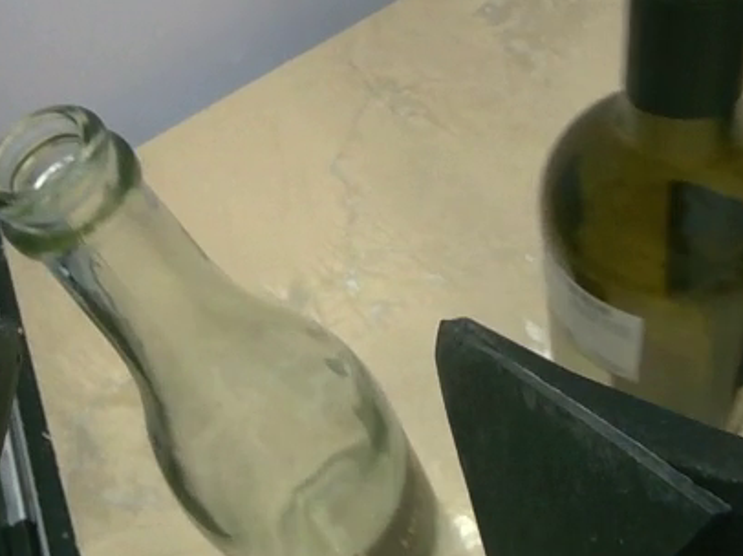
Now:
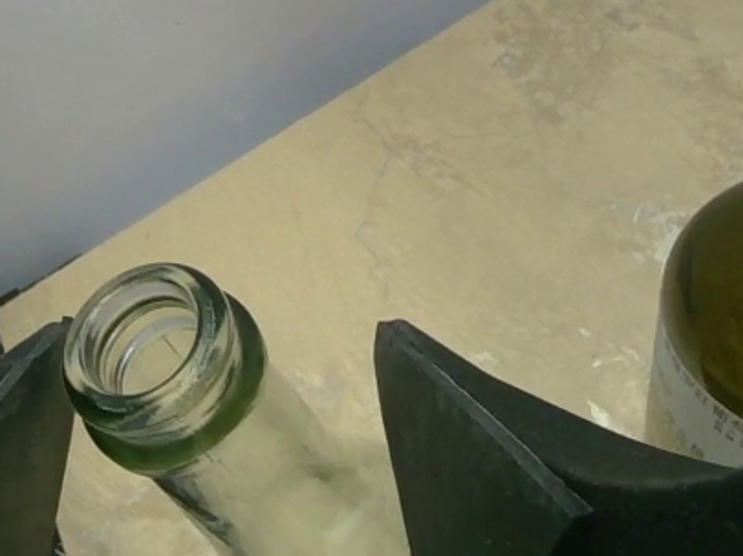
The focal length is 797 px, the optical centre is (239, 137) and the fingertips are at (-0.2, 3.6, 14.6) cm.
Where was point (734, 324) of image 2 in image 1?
[586, 217]
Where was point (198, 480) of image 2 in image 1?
[86, 270]
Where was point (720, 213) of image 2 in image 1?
[578, 122]
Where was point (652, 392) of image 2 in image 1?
[548, 294]
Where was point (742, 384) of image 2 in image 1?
[597, 270]
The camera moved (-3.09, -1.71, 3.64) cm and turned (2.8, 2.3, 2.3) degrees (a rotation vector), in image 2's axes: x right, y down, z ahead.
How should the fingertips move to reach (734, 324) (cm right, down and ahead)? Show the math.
Match in image 1: (586, 217)
Lens distortion: small
With the camera's turn undone = (586, 217) rotated by (-2.8, -2.3, -2.3) degrees = (554, 242)
Shift in x = 554 - 734 = -180 px
Pixels from centre = 554 - 239 = 315 px
Depth = (focal length * move right - pixels from centre * move ahead) / shift = (797 * (-3.09) - 315 * 3.64) / (-180) = (-2462.73 - 1146.6) / (-180) = -3609.33 / (-180) = 20.1 cm
Right of the camera: about 12.7 cm
Down from the camera: about 4.8 cm
Offset = (right, down, depth) - fingertips = (12.7, 4.8, 20.1) - (-0.2, 3.6, 14.6) = (12.9, 1.2, 5.5) cm
Between the fingers? no
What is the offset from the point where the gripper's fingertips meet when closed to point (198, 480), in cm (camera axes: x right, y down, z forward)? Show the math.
Match in image 1: (86, 270)
Lens distortion: small
With the camera's turn undone = (86, 270) rotated by (-2.8, -2.3, -2.3) degrees = (57, 319)
Shift in y = 319 - 480 = -161 px
Pixels from centre = 319 - 137 = 182 px
Depth = (focal length * move down - pixels from centre * move ahead) / shift = (797 * (-1.71) - 182 * 3.64) / (-161) = (-1362.87 - 662.48) / (-161) = -2025.35 / (-161) = 12.6 cm
Right of the camera = (x - centre x) * depth / focal length = (198 - 239) * 12.6 / 797 = -0.6 cm
Down from the camera = (y - centre y) * depth / focal length = (480 - 137) * 12.6 / 797 = 5.4 cm
Offset = (right, down, depth) - fingertips = (-0.6, 5.4, 12.6) - (-0.2, 3.6, 14.6) = (-0.4, 1.8, -2.0) cm
Between the fingers? maybe
